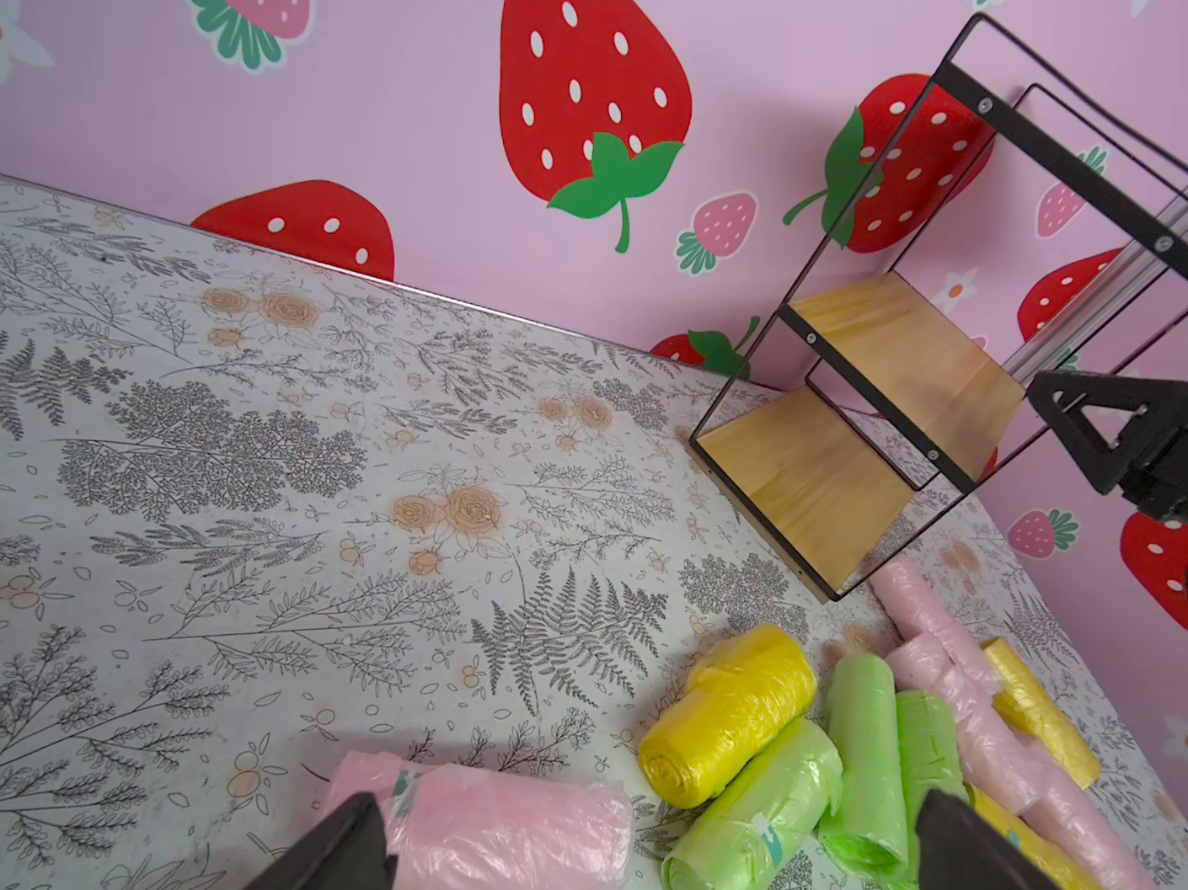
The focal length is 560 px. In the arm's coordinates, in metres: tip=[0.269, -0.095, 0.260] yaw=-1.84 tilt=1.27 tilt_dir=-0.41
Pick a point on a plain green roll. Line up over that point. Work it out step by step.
Plain green roll: at (746, 836)
Going straight down, the gripper lands: below the image
Gap right in the image ≈ 0.149 m
Gap up in the image ≈ 0.064 m
Image right, in the arm's axes = (cos(yaw), sin(yaw)) = (cos(-1.84), sin(-1.84)) = (-0.266, -0.964)
Image up, in the arm's axes = (-sin(yaw), cos(yaw)) = (0.964, -0.266)
Move = gap right × image right + gap up × image up = 0.149 × (-0.266, -0.964) + 0.064 × (0.964, -0.266) = (0.022, -0.161) m
New position = tip + move = (0.269, -0.095) + (0.022, -0.161) = (0.291, -0.256) m
Length of the move = √(0.022² + (-0.161)²) = 0.162 m
Lined up to begin with (within 0.02 m)? 0.162 ≥ 0.02, so no
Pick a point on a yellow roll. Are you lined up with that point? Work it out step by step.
Yellow roll: at (752, 681)
Going straight down, the gripper lands: below the image
Gap right in the image ≈ 0.162 m
Gap up in the image ≈ 0.153 m
Image right, in the arm's axes = (cos(yaw), sin(yaw)) = (cos(-1.84), sin(-1.84)) = (-0.266, -0.964)
Image up, in the arm's axes = (-sin(yaw), cos(yaw)) = (0.964, -0.266)
Move = gap right × image right + gap up × image up = 0.162 × (-0.266, -0.964) + 0.153 × (0.964, -0.266) = (0.104, -0.197) m
New position = tip + move = (0.269, -0.095) + (0.104, -0.197) = (0.373, -0.292) m
Length of the move = √(0.104² + (-0.197)²) = 0.223 m
Lined up (within 0.02 m)? 0.223 ≥ 0.02, so no
